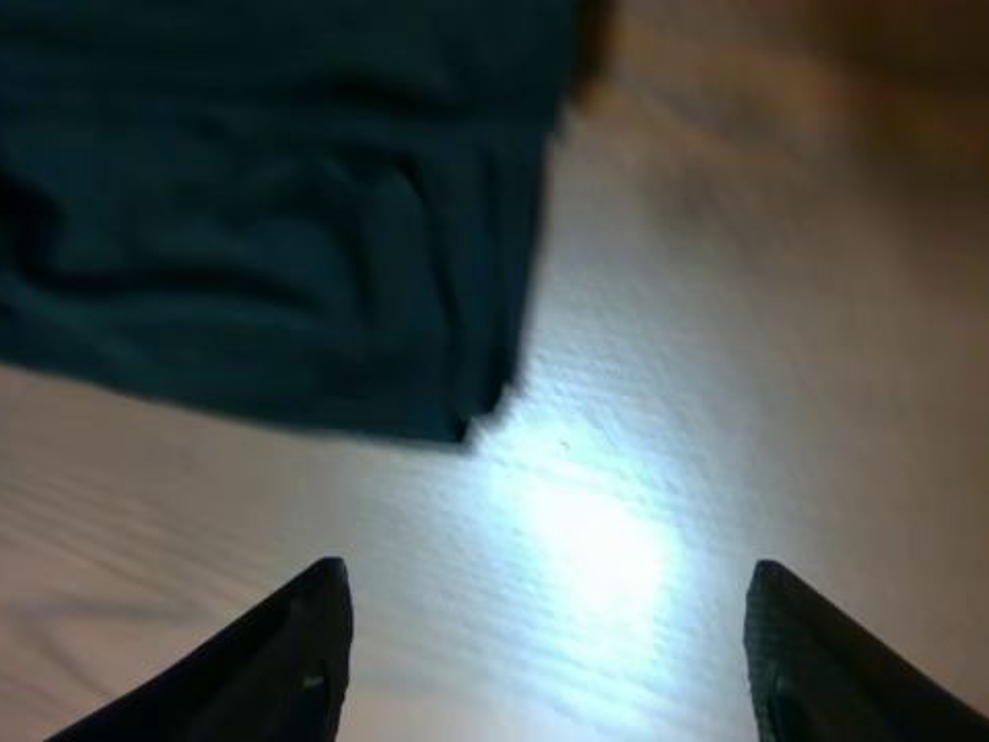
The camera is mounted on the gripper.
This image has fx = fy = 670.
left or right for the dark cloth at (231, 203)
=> left
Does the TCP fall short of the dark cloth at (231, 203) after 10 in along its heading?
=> nope
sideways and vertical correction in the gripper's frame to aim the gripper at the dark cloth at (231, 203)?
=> 3.5 in left, then 1.4 in up
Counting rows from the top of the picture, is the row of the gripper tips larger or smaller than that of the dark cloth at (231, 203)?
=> larger
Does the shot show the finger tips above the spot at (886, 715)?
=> yep
